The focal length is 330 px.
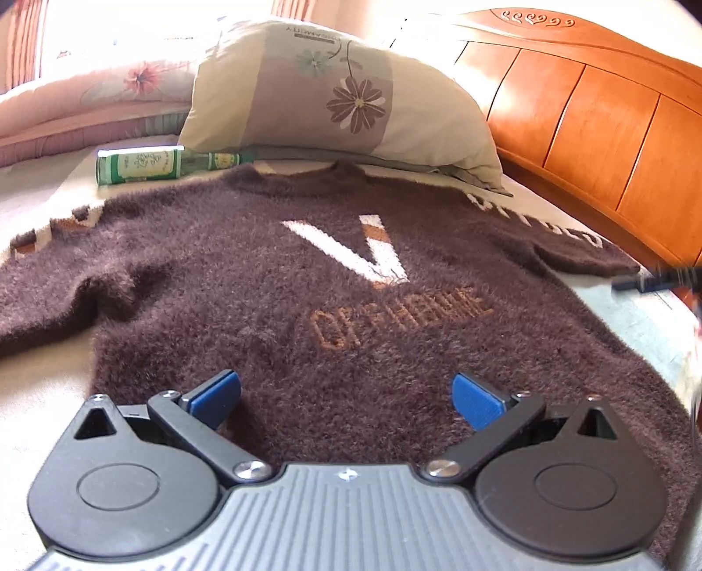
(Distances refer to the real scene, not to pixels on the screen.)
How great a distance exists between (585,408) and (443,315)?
0.164 m

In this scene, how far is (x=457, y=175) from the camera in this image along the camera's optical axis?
25.61 inches

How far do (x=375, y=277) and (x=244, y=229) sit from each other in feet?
0.433

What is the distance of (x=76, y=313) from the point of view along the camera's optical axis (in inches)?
6.23

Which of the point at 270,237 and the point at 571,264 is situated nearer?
the point at 270,237

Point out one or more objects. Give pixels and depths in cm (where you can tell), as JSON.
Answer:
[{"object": "headboard", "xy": [592, 110], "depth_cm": 61.3}, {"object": "bed", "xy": [40, 395]}]

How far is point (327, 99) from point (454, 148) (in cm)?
28.3

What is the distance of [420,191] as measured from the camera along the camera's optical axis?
1.479 ft

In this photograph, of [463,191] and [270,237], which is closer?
[270,237]

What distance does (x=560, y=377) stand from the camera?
0.669 feet

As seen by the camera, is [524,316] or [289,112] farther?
[289,112]

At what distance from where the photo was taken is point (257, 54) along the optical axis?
43.1cm

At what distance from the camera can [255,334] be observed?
0.189 metres

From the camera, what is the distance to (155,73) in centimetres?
47.5

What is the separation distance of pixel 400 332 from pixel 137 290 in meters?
0.185

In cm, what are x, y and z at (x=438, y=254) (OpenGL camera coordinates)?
(9.1, 4.2, -31.4)

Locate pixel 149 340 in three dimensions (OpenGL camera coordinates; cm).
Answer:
(-11.5, -2.6, -16.4)

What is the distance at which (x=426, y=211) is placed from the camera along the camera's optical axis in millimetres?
402
